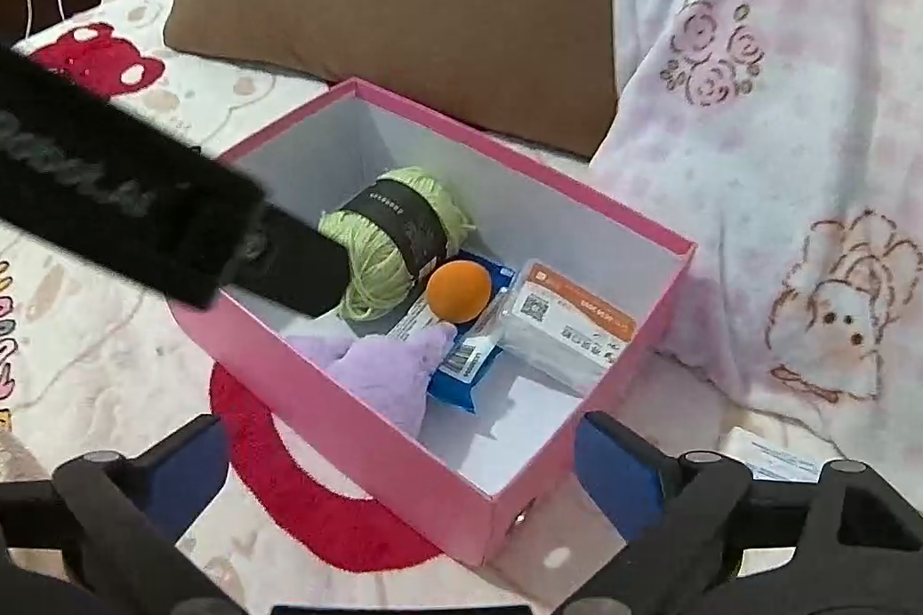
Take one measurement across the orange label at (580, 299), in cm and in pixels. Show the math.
Real span ≈ 7.6 cm
Edge pixels: (531, 267), (634, 334)
Apparent span = √((634 − 531)² + (334 − 267)²) = 123 px
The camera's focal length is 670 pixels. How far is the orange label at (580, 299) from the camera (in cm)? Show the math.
Depth = focal length × real span ÷ apparent span = 670 × 7.6 ÷ 123 = 41.4 cm
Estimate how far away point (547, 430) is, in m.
0.390
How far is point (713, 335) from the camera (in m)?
0.378
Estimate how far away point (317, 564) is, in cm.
34.1
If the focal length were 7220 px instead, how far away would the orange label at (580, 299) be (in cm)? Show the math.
Depth = focal length × real span ÷ apparent span = 7220 × 7.6 ÷ 123 = 446.1 cm
